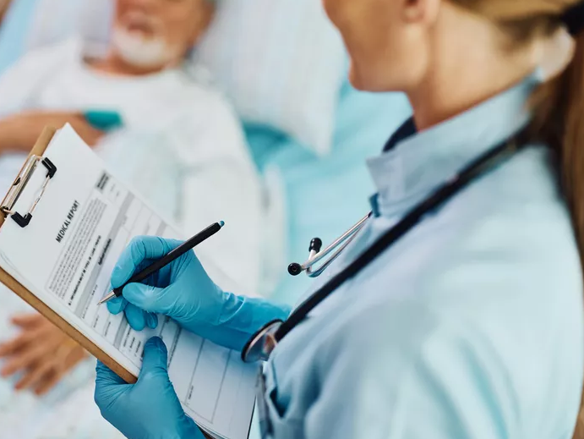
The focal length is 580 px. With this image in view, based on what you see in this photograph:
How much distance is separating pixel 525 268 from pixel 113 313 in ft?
1.29

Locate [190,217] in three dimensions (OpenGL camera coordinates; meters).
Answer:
(-0.20, 0.00, -1.12)

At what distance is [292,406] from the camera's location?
0.57 m

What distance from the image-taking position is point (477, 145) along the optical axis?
0.55m

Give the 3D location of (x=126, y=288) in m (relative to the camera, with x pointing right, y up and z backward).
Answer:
(-0.17, -0.07, -0.58)

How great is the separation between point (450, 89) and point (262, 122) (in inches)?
40.4

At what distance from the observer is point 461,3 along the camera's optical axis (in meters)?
0.49

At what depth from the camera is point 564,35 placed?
0.48 meters

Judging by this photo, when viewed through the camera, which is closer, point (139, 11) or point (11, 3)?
point (139, 11)

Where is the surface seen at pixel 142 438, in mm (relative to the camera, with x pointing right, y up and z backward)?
(-161, -235, -619)

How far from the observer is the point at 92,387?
2.87 ft

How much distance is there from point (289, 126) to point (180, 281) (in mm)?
896

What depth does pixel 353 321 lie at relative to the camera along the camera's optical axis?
518 millimetres

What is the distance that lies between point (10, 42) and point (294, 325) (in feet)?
4.82

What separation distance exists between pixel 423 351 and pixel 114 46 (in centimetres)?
130

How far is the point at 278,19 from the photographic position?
1.45 metres

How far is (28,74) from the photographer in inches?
56.1

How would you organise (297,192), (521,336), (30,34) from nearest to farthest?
(521,336)
(297,192)
(30,34)

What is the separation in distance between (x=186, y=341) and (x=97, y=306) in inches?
5.3

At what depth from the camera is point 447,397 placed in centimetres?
46

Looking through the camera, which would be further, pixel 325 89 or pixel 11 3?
pixel 11 3

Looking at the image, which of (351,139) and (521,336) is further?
(351,139)

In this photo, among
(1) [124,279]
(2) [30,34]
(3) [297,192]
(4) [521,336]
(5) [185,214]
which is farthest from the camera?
(2) [30,34]
